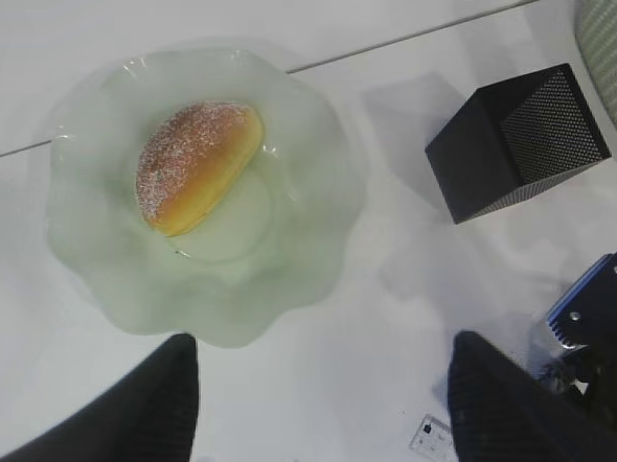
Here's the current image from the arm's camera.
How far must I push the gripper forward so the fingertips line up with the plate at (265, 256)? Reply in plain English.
27.3 cm more.

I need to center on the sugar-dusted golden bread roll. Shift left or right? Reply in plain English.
Left, that's it.

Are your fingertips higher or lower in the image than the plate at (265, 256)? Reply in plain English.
In the image, the fingertips appear lower than the plate at (265, 256).

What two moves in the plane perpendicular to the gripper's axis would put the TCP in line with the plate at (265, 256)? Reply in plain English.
You'd move 4.4 cm to the left and 9.1 cm down.

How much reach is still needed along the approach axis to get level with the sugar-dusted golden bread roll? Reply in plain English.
24.9 cm.

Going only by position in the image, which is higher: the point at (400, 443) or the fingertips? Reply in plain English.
In the image, the fingertips appear higher than the point at (400, 443).

